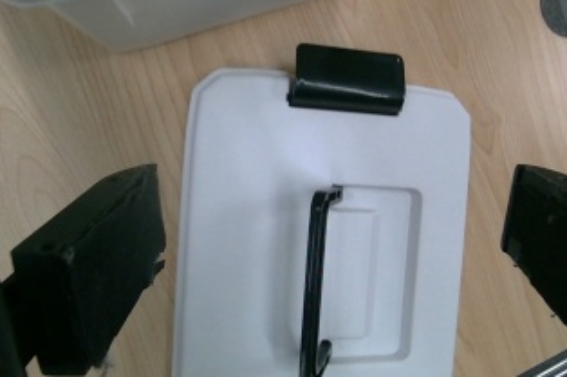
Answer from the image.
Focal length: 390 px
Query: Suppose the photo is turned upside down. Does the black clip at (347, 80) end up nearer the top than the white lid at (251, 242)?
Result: no
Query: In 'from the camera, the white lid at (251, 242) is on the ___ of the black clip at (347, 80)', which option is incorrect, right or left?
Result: right
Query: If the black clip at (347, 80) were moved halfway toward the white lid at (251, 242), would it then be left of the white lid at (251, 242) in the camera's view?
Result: no
